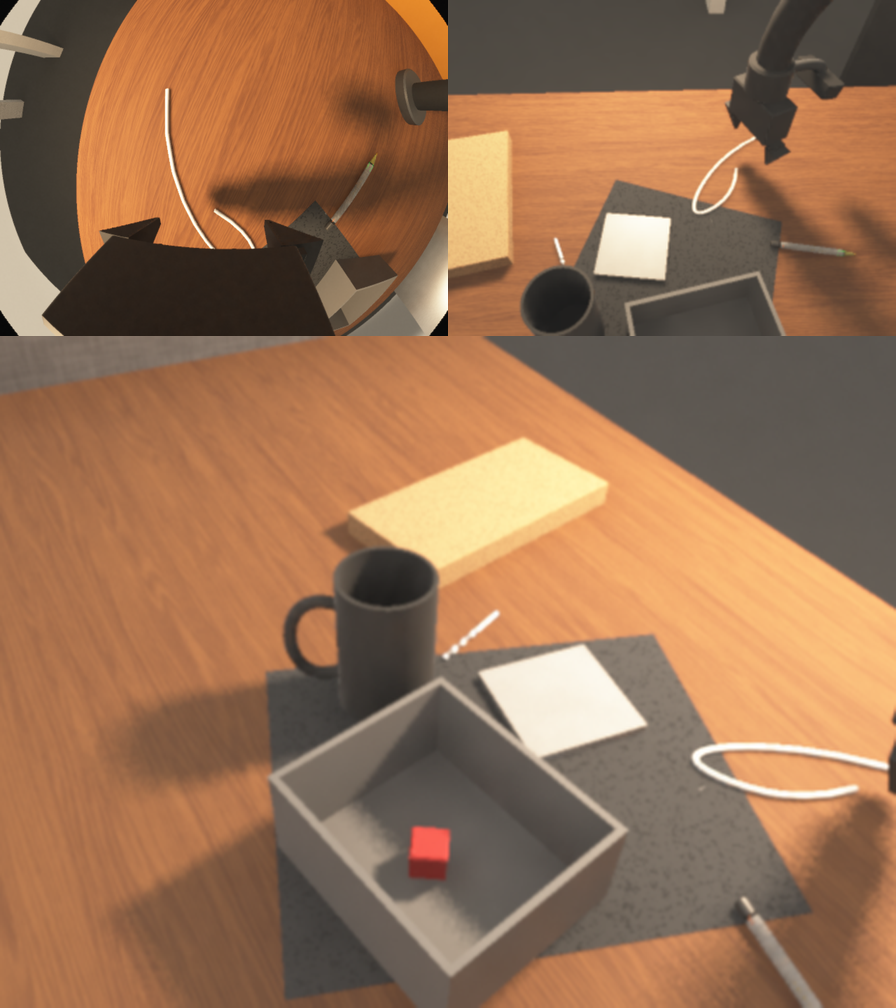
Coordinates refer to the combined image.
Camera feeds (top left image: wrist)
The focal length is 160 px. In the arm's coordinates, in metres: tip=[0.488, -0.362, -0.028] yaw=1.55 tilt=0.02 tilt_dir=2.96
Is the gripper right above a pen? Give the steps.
Pen: at (352, 194)
Spot straight below the gripper: (216, 195)
Offset right in the picture ≈ 0.163 m
Offset up in the picture ≈ -0.004 m
Picture right, in the arm's axes = (cos(yaw), sin(yaw)) = (cos(1.55), sin(1.55)) = (0.021, 1.000)
Picture up, in the arm's axes = (-sin(yaw), cos(yaw)) = (-1.000, 0.021)
Move = offset right · picture right + offset up · picture up = 0.163 · (0.021, 1.000) + (-0.004) · (-1.000, 0.021) = (0.007, 0.163) m
New position = tip + move = (0.488, -0.362) + (0.007, 0.163) = (0.495, -0.199) m
Distance to move = √(0.007² + 0.163²) = 0.163 m
Lined up (within 0.02 m)? 0.163 ≥ 0.02, so no
